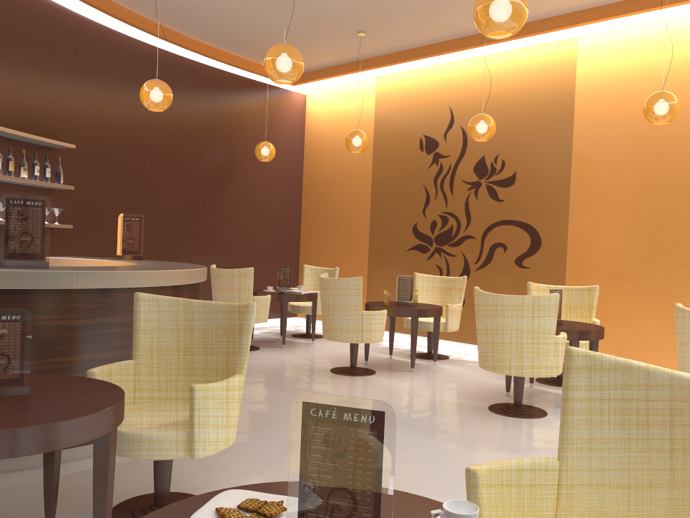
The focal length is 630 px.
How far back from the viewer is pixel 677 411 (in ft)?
5.73

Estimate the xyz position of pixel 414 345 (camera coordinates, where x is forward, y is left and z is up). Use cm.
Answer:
(675, -74, -92)

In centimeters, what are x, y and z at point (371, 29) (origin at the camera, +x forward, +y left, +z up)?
(786, -33, 283)

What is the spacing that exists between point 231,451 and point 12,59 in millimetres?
4775

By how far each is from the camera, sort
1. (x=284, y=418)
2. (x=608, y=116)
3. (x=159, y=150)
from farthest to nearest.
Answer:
(x=159, y=150) → (x=608, y=116) → (x=284, y=418)

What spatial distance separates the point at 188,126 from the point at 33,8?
2.55 meters

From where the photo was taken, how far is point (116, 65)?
25.4 ft

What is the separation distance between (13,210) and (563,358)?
405 cm

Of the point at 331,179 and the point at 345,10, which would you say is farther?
the point at 331,179

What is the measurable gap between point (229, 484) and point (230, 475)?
14 cm

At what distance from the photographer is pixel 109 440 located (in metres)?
2.32

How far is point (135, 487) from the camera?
10.8 feet

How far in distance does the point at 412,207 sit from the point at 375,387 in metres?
3.70

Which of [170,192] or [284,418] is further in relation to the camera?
[170,192]

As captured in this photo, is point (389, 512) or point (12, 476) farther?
point (12, 476)

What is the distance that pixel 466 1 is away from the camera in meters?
6.84

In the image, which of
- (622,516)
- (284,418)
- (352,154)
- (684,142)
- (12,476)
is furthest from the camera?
(352,154)

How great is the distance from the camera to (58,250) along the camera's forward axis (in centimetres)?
708

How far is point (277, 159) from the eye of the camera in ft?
33.3

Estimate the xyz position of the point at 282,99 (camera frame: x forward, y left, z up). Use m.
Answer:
(10.18, 1.00, 2.56)

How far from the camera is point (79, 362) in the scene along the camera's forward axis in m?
3.62

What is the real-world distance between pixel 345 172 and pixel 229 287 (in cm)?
329

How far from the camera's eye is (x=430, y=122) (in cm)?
882
